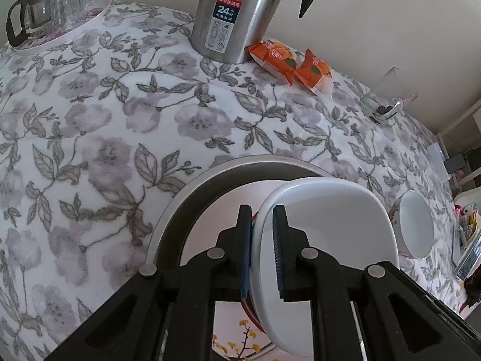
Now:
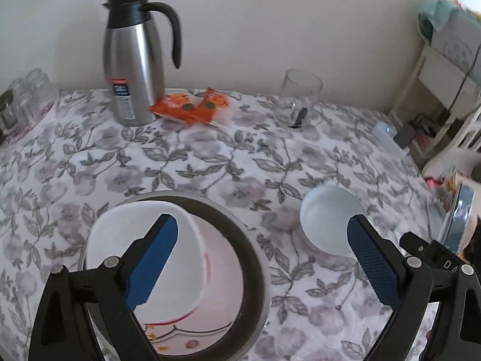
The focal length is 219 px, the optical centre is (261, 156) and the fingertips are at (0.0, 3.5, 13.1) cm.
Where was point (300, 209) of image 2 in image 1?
[399, 209]
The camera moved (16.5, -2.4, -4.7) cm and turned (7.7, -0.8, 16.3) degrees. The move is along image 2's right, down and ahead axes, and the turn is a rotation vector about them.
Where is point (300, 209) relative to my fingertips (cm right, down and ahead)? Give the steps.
In image 1: (399, 209)
Lens distortion: too large to triangulate
Depth by eye ≈ 29.4 cm
Right of the camera ≈ 5.5 cm
Down from the camera ≈ 7.4 cm
Offset = (right, down, depth) - fingertips = (5.5, 7.4, 29.4) - (0.0, 3.5, 13.1) = (5.5, 3.9, 16.3) cm
Between the fingers? no
